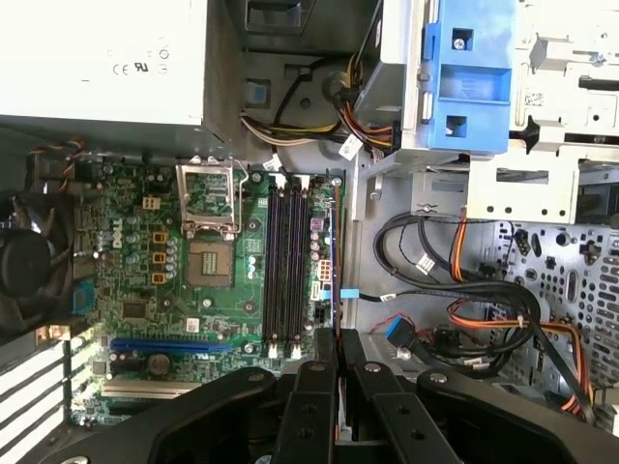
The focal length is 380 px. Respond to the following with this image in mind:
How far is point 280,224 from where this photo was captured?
34.3cm

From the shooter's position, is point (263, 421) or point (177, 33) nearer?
point (263, 421)

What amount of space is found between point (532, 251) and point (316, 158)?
20.1 centimetres

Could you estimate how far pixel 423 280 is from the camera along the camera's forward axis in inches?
14.50

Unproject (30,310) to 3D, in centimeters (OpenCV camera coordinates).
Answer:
(-18.6, 4.9, 25.2)

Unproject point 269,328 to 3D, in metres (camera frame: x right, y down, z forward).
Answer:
(-0.037, 0.084, 0.350)

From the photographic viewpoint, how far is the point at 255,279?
352 millimetres

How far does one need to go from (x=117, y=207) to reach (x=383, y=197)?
24.5 centimetres

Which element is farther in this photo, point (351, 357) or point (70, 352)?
point (70, 352)

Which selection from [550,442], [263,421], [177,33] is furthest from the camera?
[177,33]

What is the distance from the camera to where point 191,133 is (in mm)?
227

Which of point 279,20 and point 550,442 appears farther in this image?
point 279,20

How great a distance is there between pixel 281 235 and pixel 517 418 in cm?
26.9

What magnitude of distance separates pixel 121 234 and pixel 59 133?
4.61 inches

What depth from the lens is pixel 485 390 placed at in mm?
103

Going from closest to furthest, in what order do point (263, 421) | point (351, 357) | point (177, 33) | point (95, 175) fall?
point (263, 421), point (351, 357), point (177, 33), point (95, 175)

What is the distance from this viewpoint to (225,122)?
10.41 inches

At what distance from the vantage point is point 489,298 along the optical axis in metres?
0.32

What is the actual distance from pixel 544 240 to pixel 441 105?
0.566 ft

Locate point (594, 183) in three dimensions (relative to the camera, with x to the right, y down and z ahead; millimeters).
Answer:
(178, -33, 236)

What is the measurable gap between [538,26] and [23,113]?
27.7cm

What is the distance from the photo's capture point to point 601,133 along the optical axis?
0.675ft

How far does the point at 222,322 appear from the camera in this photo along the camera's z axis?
0.35 m
